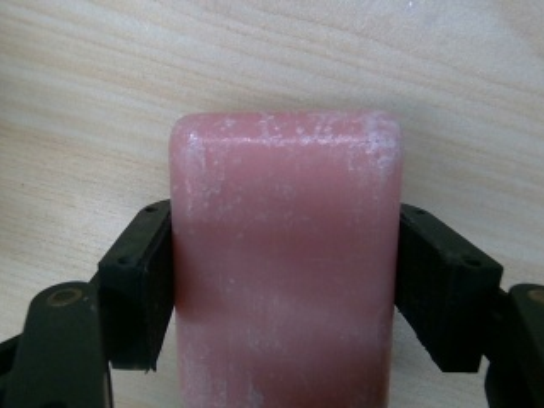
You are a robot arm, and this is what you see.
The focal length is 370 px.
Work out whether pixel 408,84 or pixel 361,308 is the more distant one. Pixel 408,84.
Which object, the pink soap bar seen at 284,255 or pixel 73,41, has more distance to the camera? Pixel 73,41.
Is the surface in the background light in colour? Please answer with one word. Yes
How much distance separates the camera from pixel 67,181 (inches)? 4.5in.
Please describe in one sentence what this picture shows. A pink, rounded rectangular block resembling a bar of soap, with whitish marks on its surface, is positioned between two black gripper fingers above a light wood-grain surface.
